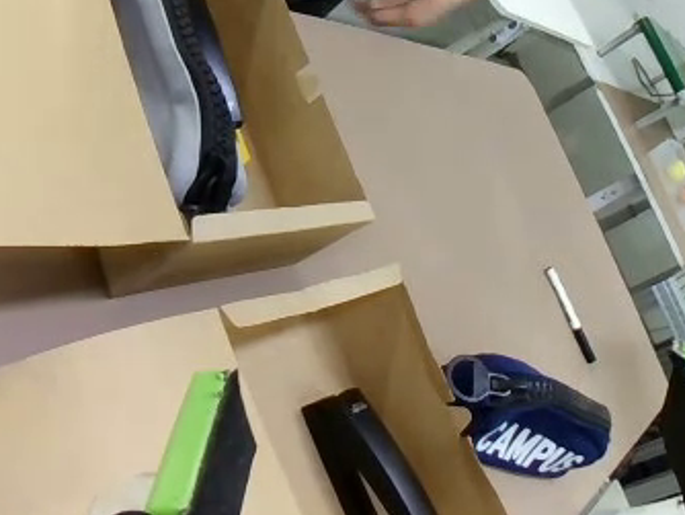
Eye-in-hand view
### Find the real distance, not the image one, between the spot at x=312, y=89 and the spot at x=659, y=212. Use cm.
163.0 cm

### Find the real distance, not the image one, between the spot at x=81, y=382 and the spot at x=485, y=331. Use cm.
51.2 cm

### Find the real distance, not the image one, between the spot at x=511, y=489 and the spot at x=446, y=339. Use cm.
15.9 cm

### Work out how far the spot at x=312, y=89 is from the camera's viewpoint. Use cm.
56.4 cm

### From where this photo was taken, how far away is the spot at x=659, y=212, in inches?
75.8 in

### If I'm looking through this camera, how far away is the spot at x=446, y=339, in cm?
70.5 cm

